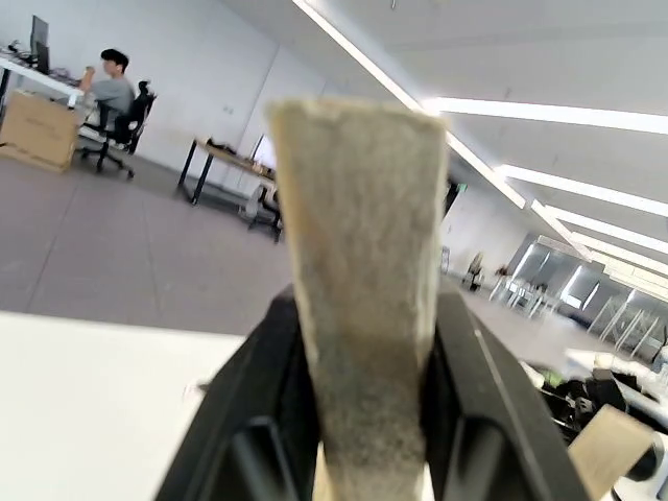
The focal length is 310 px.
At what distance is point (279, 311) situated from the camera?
68 millimetres

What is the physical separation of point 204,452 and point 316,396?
0.072 feet

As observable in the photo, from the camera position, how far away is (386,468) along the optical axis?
7.0cm

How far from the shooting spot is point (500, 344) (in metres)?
0.062

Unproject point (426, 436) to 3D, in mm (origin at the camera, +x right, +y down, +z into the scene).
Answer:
(17, 35, 66)

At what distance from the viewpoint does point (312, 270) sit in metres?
0.057

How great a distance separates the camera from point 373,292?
57 mm

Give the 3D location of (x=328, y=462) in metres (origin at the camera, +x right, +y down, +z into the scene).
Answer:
(-0.004, 0.044, 0.071)

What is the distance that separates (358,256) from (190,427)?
0.041 metres

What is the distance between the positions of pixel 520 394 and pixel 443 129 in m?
0.046

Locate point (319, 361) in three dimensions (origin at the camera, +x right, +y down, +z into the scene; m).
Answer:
(-0.005, 0.018, 0.061)

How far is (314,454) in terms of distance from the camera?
67 mm

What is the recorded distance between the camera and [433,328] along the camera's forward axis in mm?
62

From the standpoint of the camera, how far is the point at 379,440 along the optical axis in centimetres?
6.7

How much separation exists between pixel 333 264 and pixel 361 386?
0.083 feet

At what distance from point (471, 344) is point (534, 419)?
0.015m

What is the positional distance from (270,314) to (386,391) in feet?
0.095

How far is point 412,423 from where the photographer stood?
0.215 ft
